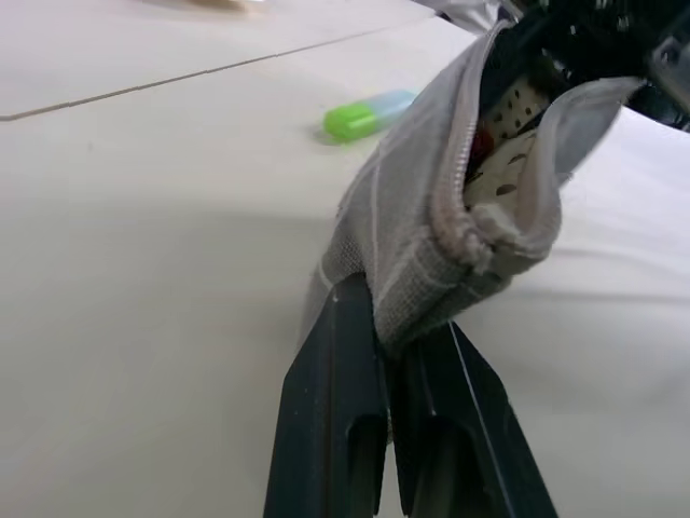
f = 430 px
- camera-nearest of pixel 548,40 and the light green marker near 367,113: Pixel 548,40.
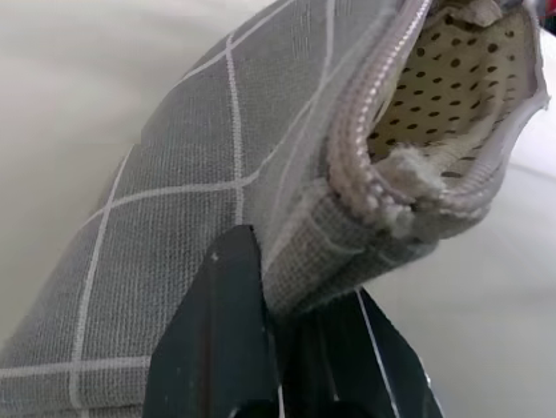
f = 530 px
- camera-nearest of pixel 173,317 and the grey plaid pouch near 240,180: Pixel 173,317.
